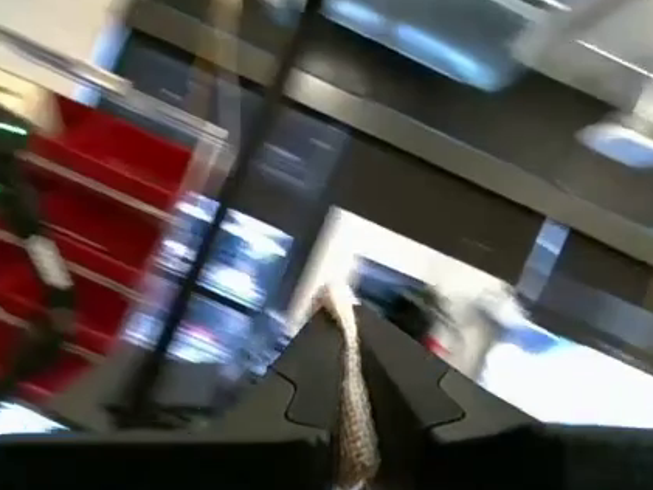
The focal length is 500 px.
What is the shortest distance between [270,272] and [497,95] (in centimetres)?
152.1

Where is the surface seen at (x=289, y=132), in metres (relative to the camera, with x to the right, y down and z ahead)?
(-0.197, -0.588, 2.631)

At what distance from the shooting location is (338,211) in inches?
103.00

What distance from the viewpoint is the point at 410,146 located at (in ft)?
8.738

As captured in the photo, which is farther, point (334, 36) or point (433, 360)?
point (334, 36)

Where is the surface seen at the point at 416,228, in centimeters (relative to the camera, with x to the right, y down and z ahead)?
(46.3, -8.4, 264.0)

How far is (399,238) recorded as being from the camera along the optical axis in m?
2.633

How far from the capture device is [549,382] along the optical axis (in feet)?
8.658

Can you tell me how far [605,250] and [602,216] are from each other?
0.181 m

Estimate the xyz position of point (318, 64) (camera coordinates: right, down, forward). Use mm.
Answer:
(-43, -956, 2664)

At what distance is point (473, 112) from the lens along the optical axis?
2.702 meters

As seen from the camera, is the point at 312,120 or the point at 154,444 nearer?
the point at 154,444

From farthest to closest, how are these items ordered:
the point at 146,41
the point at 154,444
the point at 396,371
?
the point at 146,41
the point at 396,371
the point at 154,444

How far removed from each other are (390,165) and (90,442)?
2.683 m

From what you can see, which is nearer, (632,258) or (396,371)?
(396,371)

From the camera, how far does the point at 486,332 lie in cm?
263.3

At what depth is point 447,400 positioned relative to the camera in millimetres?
66

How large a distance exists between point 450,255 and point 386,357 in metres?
2.642

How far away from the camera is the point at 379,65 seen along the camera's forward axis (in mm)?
2687

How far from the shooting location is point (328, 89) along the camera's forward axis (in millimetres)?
2658

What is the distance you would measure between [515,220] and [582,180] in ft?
1.368

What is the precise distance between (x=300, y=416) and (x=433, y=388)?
20 millimetres

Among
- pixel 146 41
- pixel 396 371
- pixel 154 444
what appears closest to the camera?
pixel 154 444
